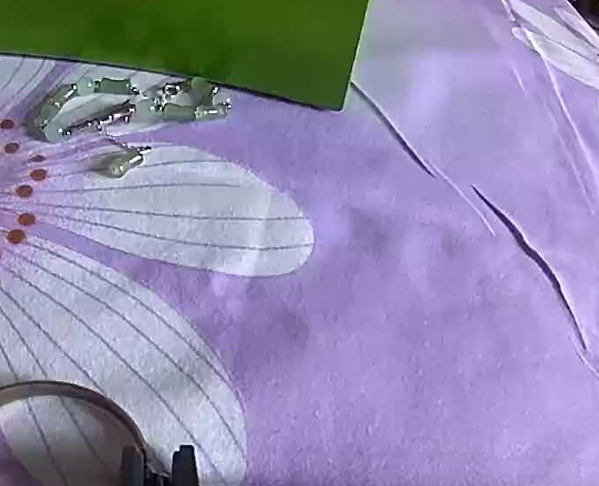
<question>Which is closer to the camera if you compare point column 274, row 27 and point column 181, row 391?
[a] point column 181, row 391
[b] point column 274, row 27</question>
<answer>[a] point column 181, row 391</answer>
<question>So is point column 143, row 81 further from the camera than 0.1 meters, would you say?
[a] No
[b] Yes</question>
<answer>[b] Yes</answer>
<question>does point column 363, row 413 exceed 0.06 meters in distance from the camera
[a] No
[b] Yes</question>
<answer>[b] Yes</answer>
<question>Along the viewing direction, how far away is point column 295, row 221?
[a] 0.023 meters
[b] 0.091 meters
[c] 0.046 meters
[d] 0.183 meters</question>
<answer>[d] 0.183 meters</answer>
